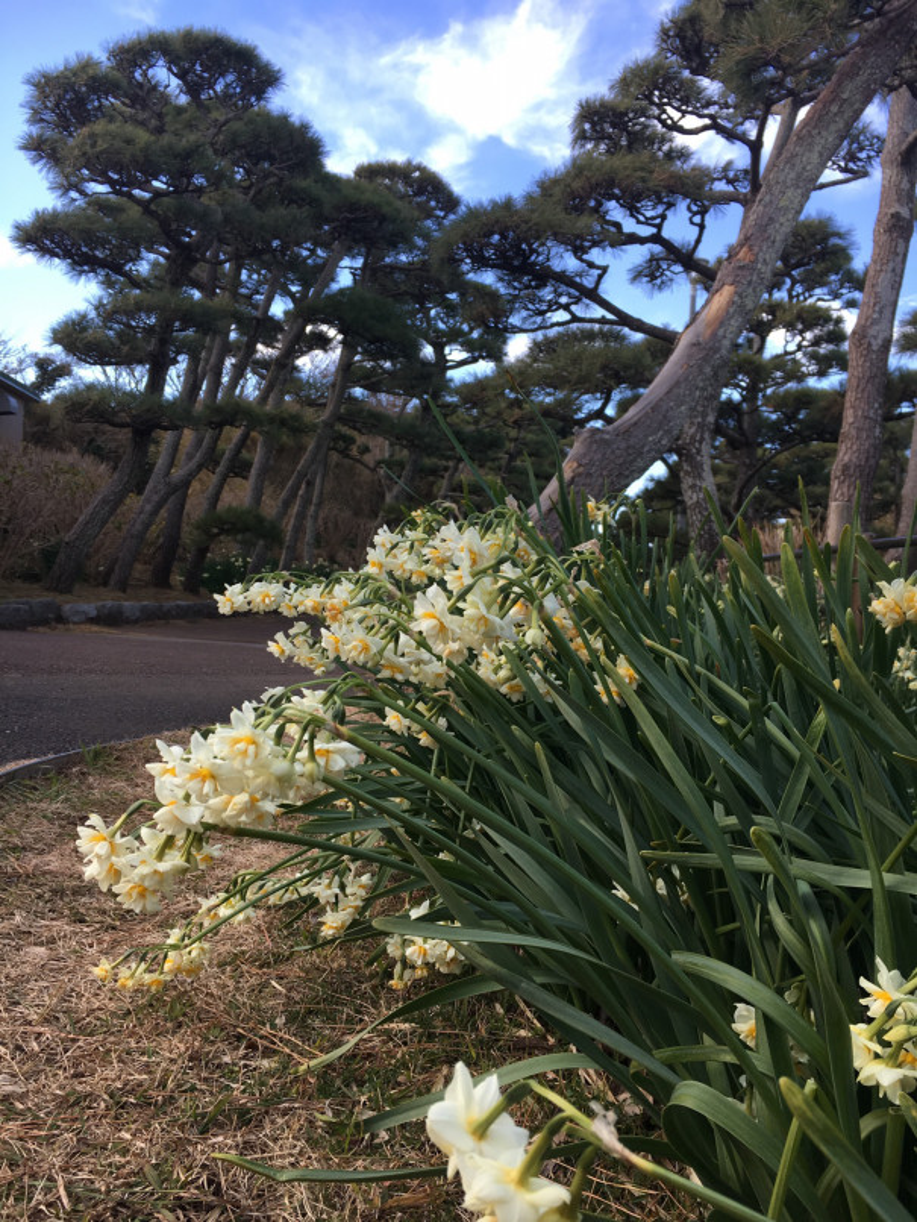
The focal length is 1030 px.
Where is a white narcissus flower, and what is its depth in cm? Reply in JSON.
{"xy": [467, 1116], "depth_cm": 35.7}
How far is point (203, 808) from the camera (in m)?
0.49
